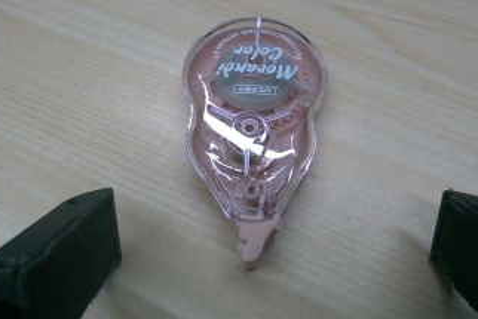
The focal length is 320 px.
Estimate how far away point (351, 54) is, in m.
0.137
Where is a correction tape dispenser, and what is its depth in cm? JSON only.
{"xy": [254, 68], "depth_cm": 11.2}
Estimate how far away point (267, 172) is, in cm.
10.1
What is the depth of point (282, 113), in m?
0.108
